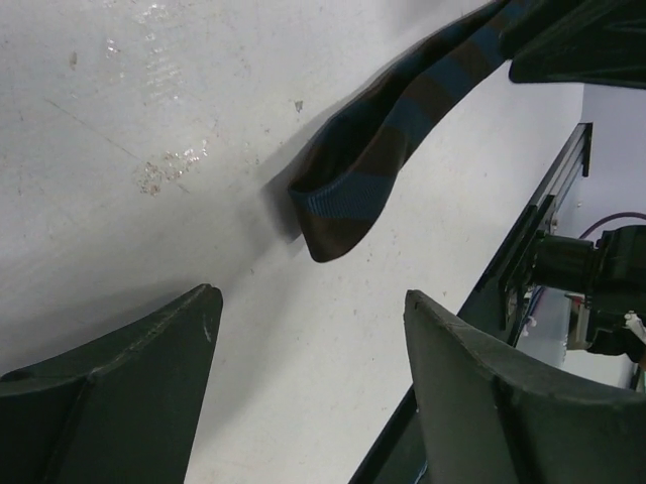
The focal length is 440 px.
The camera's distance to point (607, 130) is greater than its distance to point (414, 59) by forty-four centimetres.
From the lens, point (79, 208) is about twelve centimetres away.
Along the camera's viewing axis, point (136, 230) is thirteen centimetres out.
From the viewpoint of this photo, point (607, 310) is forty-five centimetres away.
